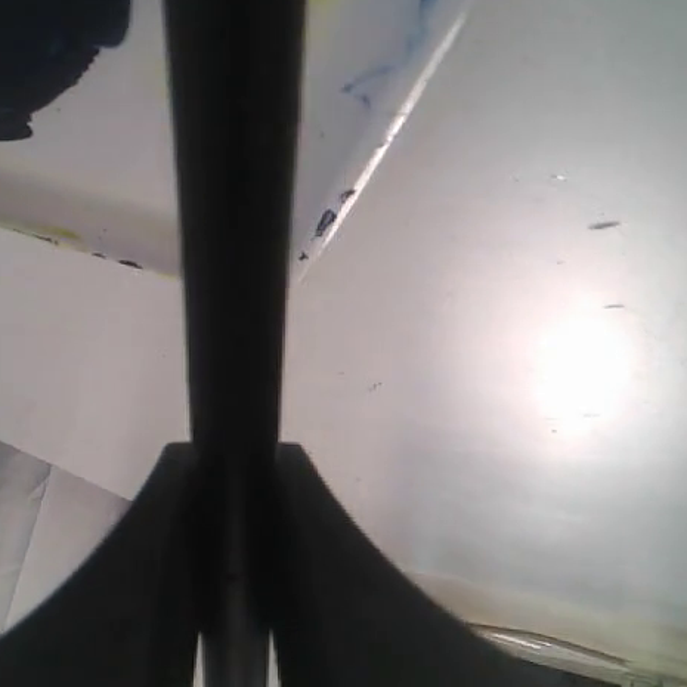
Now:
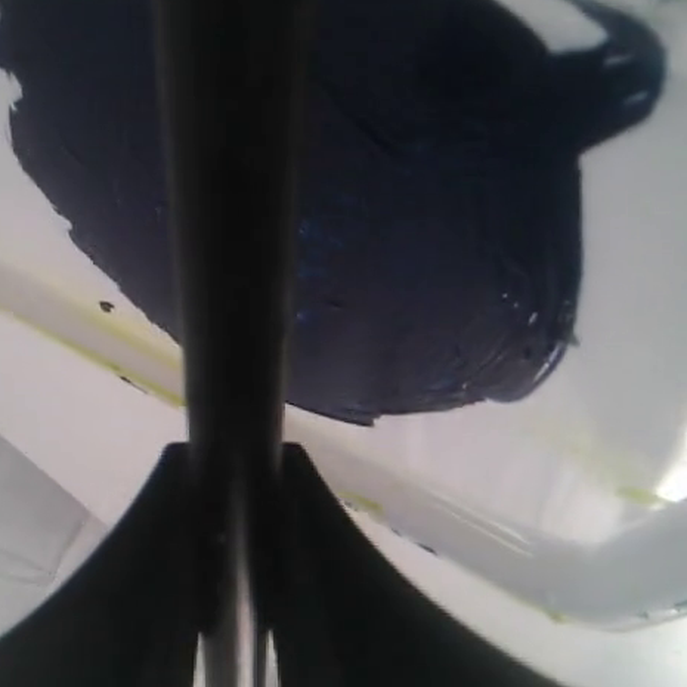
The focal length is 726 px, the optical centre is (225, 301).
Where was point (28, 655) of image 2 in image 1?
on the gripper
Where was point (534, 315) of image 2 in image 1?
out of view
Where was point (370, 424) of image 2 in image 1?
[31, 134]
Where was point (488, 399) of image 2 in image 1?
[102, 48]
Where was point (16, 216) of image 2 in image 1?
out of view
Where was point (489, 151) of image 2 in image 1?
out of view
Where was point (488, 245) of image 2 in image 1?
out of view
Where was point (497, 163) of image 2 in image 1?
out of view
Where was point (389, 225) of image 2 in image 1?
out of view
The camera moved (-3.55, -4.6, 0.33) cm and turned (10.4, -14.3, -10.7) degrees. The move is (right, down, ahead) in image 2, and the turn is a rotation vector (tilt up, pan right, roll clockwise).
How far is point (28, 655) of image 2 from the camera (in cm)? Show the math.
Same point in image 1: it moves with the camera, so can't triangulate
Depth by eye ~ 6.4 cm
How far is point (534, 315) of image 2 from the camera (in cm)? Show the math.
Same point in image 1: out of view, so can't triangulate
Depth by eye ~ 13.0 cm
